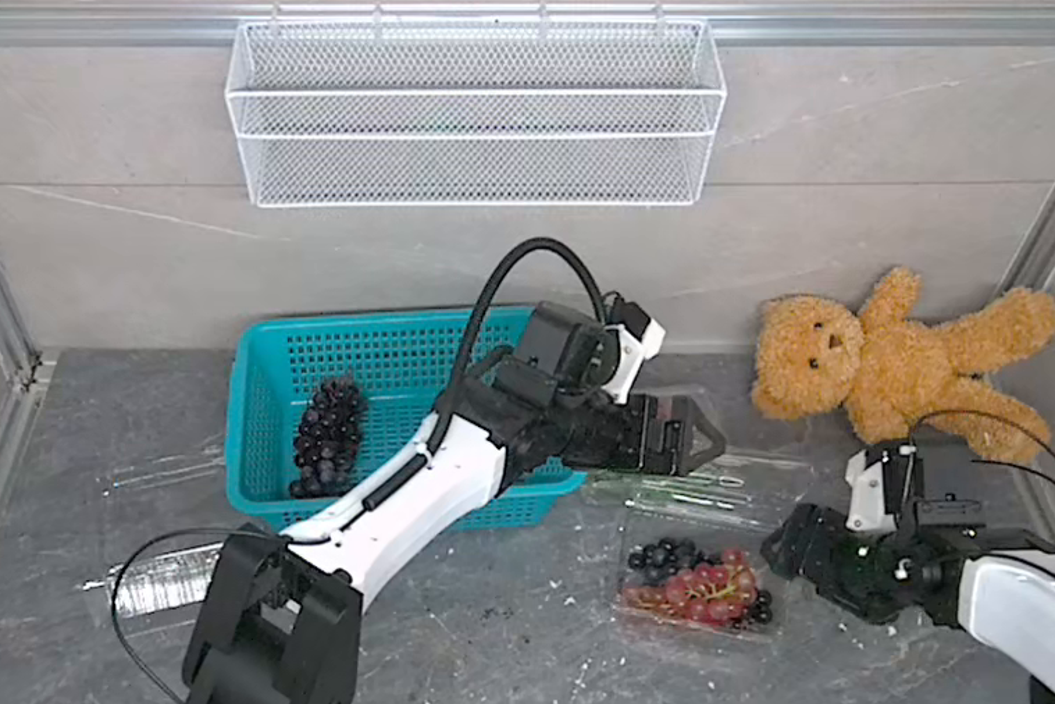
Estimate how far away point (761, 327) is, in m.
1.17
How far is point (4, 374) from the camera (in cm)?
125.7
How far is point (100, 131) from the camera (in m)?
1.03
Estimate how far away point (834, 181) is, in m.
1.09
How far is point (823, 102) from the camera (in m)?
1.02
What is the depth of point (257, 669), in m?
0.61
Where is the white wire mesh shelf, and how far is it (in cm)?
(320, 127), 90.0 cm
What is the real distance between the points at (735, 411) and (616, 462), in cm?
37.5
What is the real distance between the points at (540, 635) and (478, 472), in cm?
32.8
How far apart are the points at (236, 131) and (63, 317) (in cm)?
44.9
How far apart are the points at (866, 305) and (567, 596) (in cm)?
50.1
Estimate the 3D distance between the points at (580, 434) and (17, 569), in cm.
61.2
